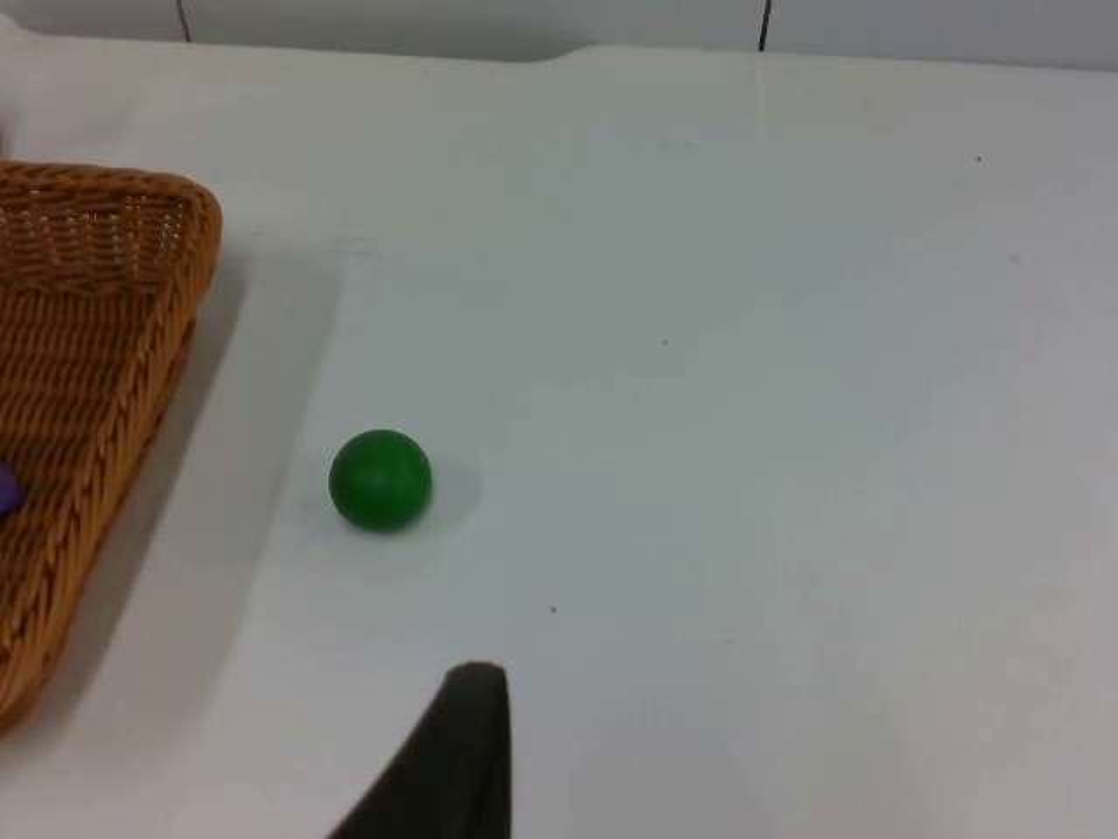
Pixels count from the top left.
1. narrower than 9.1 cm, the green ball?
yes
